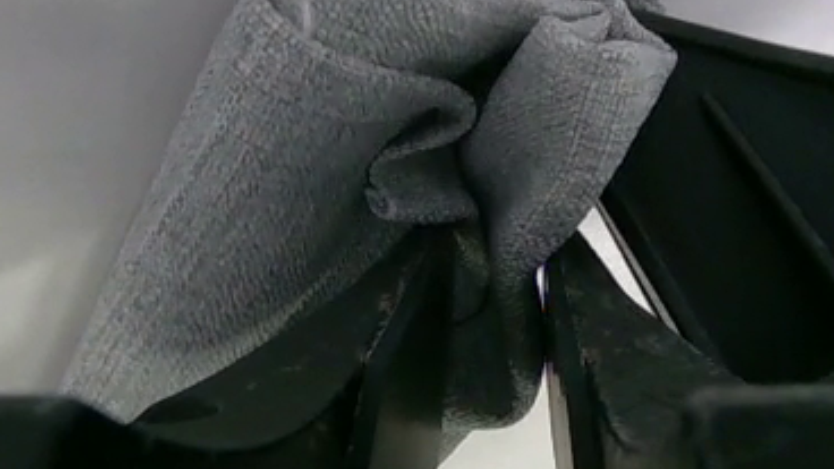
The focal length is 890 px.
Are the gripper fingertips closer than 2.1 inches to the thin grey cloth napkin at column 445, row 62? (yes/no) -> yes
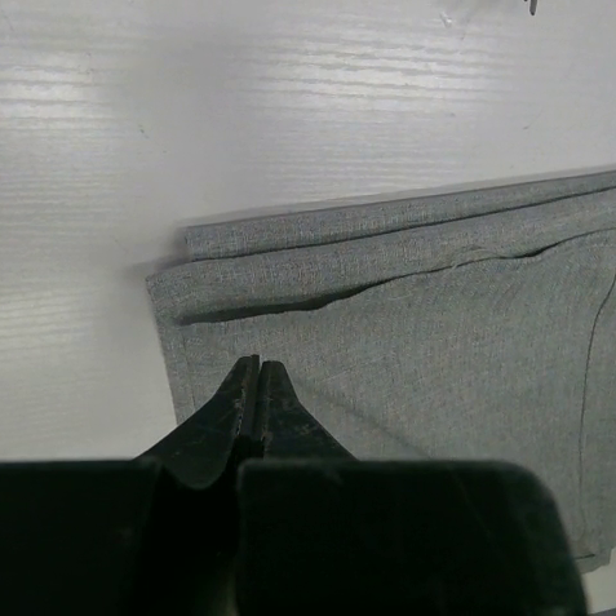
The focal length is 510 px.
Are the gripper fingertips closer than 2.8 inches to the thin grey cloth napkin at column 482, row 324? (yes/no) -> no
